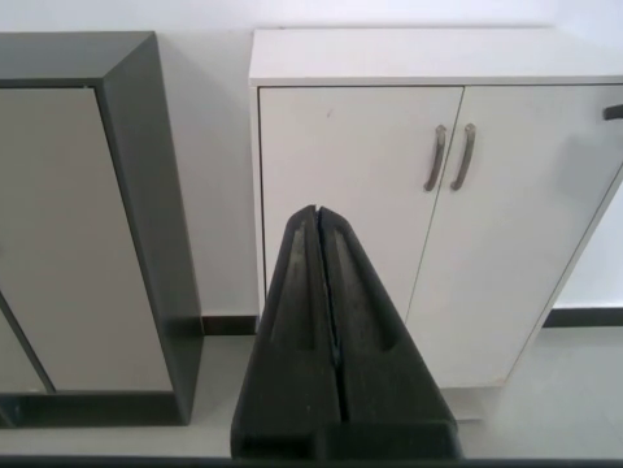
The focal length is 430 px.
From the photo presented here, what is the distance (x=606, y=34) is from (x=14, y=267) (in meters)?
0.994

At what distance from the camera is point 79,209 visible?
1.784 feet

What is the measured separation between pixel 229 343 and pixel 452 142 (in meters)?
0.748

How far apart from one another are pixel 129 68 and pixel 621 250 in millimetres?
1095

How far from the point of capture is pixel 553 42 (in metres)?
0.645

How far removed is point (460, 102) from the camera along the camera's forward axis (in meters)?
0.506

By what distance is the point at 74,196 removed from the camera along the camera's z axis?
0.531m

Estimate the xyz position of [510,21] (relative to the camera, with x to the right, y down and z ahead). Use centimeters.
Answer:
(31.4, -33.7, 72.0)

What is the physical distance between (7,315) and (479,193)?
72.5cm

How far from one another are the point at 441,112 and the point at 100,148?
397 millimetres

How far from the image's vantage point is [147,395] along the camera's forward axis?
81.7 cm

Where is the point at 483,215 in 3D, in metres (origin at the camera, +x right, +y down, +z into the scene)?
(0.230, -0.025, 0.605)

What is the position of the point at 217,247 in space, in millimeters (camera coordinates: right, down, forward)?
(-206, 30, 930)

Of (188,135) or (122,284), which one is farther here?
(188,135)

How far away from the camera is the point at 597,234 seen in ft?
3.312

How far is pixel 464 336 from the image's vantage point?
0.767 meters

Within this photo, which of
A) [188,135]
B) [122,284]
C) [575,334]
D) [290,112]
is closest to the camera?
[290,112]

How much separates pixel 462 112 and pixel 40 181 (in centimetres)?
51.0

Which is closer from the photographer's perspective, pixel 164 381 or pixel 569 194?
pixel 569 194

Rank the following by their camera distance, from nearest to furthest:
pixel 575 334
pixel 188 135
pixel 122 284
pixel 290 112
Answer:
pixel 290 112, pixel 122 284, pixel 188 135, pixel 575 334

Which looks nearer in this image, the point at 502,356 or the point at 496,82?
the point at 496,82

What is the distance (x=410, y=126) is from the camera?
1.700ft

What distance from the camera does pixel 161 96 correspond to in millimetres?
688
